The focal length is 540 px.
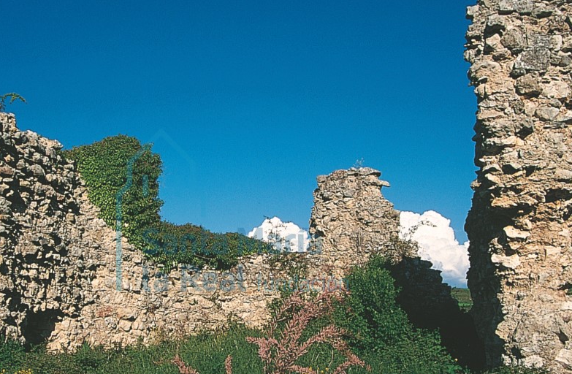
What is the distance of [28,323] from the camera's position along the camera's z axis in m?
11.2

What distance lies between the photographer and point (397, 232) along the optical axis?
48.9 feet

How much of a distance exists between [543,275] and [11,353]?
30.7 feet

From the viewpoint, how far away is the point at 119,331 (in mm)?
13105

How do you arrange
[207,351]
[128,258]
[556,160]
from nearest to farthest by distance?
[556,160]
[207,351]
[128,258]

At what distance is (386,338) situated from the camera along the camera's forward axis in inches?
451

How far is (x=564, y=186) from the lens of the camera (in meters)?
8.73

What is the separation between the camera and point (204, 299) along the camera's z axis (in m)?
14.4

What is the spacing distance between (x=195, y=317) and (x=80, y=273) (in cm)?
336

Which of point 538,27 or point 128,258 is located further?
point 128,258

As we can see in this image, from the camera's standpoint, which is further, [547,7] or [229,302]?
[229,302]

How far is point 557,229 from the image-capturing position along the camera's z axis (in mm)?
9097

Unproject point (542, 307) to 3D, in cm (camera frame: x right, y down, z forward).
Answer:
(400, 190, 882)

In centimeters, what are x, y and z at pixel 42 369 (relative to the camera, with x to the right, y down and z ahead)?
(-441, 331, 923)

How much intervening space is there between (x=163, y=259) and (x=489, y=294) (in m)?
7.89

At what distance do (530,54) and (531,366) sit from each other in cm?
486

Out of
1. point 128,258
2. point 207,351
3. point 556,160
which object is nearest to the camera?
point 556,160

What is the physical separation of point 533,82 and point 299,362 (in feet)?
21.1

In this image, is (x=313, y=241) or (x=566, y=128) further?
(x=313, y=241)

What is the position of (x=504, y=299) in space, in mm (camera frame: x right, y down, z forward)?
(3574, 1876, 9197)

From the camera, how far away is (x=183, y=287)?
14.2m

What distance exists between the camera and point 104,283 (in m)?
13.1

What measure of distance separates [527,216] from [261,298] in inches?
301
